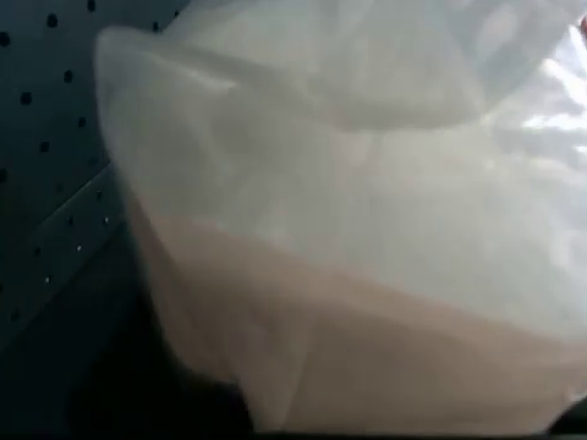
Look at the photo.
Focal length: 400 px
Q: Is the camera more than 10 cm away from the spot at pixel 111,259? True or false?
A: True.
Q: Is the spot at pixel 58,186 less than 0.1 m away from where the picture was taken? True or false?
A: False.
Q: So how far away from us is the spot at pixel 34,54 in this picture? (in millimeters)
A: Approximately 166 mm.
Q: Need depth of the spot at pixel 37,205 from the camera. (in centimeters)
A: Approximately 19.3 cm.
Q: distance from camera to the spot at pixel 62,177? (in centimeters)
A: Approximately 20.3 cm.
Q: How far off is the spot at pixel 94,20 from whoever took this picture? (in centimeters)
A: Approximately 19.1 cm.
